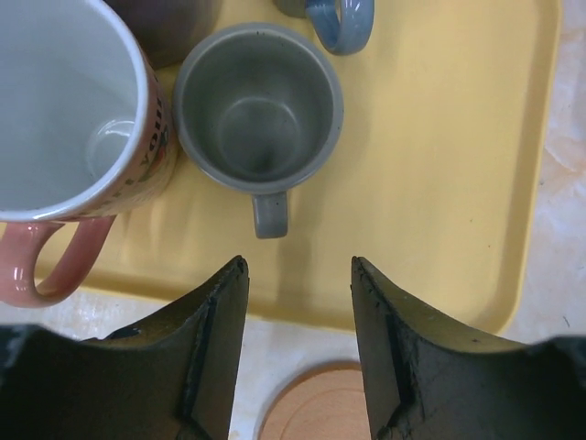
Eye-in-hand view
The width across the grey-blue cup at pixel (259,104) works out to 0.065 m.
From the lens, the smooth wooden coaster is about 0.185 m away.
